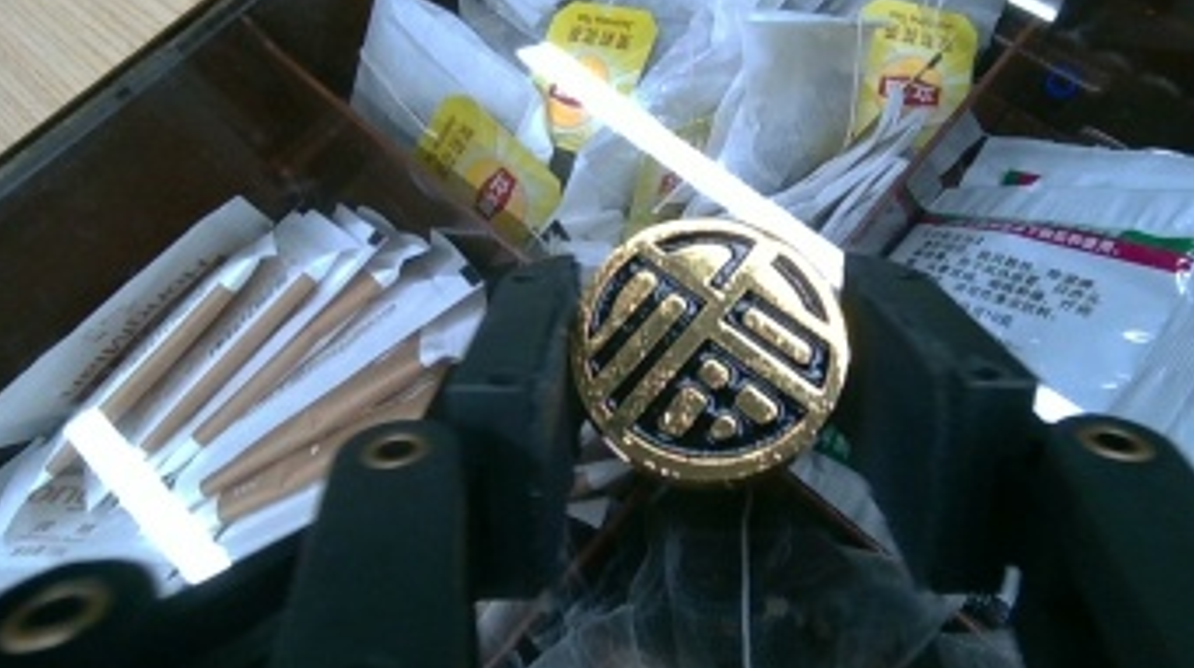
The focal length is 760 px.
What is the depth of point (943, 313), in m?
0.08
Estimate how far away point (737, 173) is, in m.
0.14
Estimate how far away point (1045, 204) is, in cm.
15.1
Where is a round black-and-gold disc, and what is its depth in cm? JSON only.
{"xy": [712, 337], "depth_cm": 8.6}
